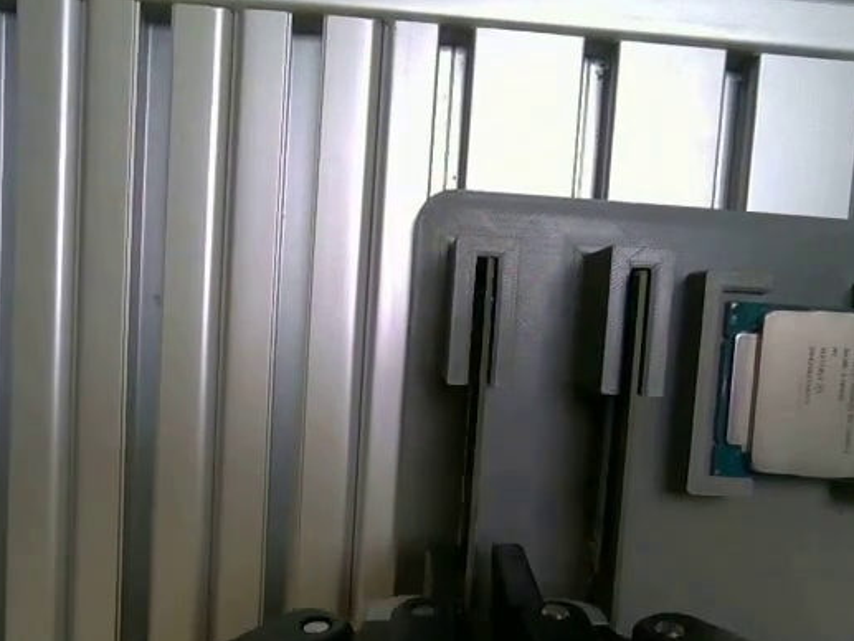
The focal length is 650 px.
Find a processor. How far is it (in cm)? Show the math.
Position in the image: (820, 389)
Opposite edges: (814, 476), (823, 310)
Size in pixels = √((823 − 814)² + (476 − 310)²) = 166 px
Physical size ≈ 4.3 cm
Depth = focal length × physical size / size in pixels = 650 × 4.3 / 166 = 16.8 cm
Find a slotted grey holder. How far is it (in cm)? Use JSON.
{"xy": [544, 385], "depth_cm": 17.5}
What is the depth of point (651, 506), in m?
0.178
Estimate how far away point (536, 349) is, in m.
0.175
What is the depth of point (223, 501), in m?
0.183
